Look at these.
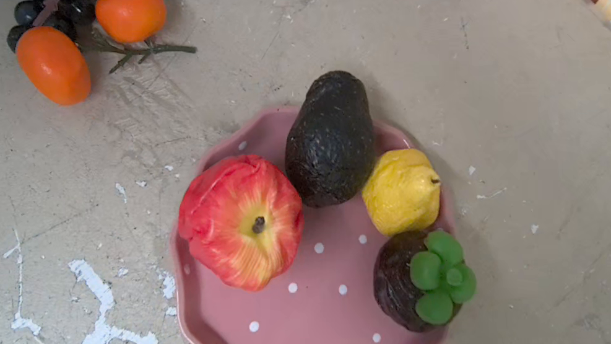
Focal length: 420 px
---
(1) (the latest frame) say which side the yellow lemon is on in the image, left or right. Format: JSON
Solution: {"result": "right"}
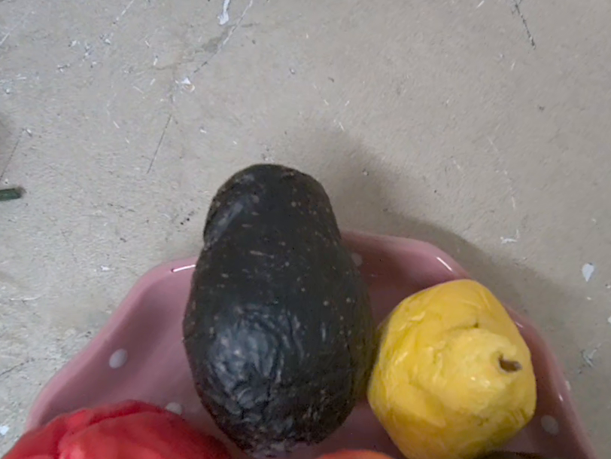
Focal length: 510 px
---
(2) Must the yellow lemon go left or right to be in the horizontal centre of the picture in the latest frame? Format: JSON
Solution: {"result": "left"}
